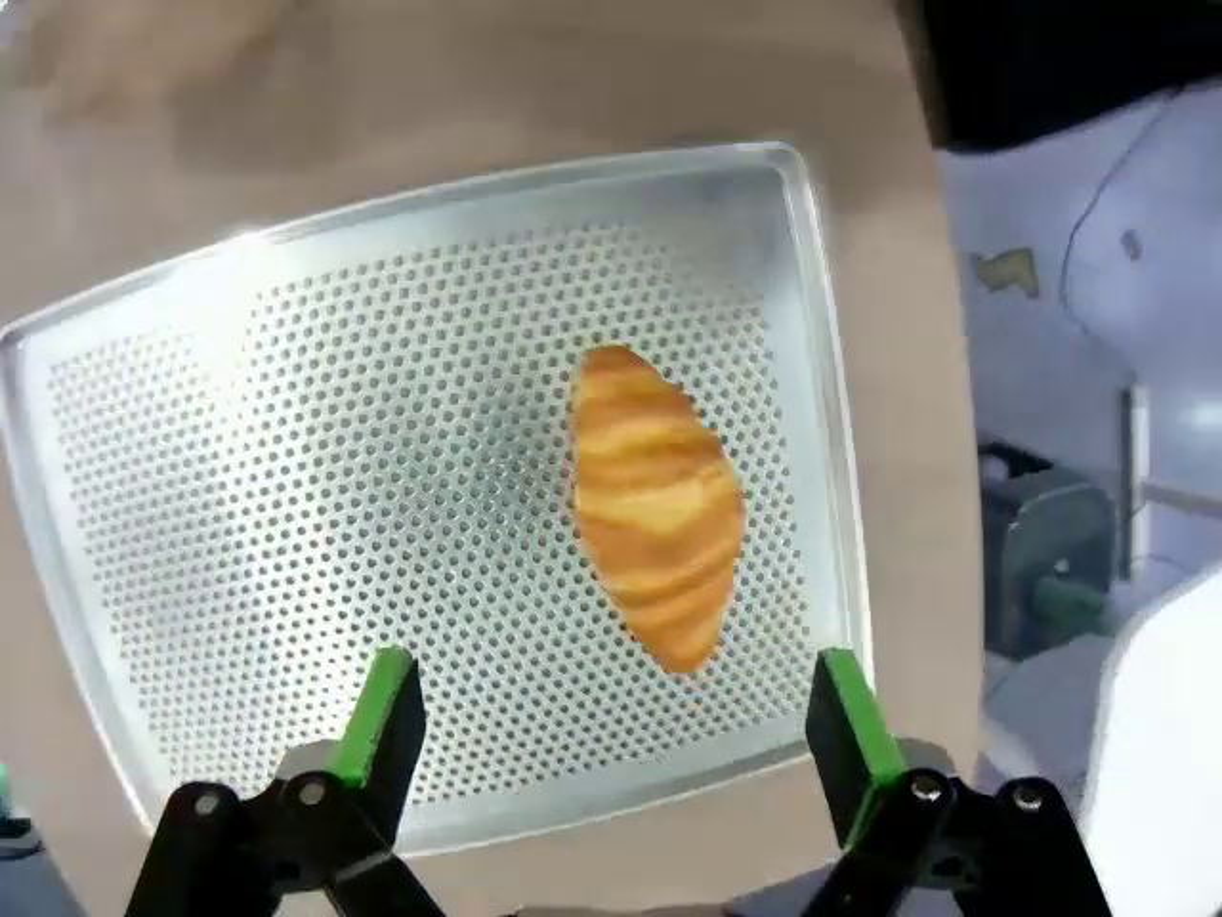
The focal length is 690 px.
Input: How long does the golden croissant measure from end to end? Roughly is fine.
Output: 0.13 meters
Input: Planning a pinch grasp on the golden croissant: how wide is it? Roughly is fine.
Output: 0.07 meters
Input: dist the golden croissant at (x=657, y=503) to the perforated metal tray at (x=287, y=421)? Roughly is fine.
Output: 0.16 meters
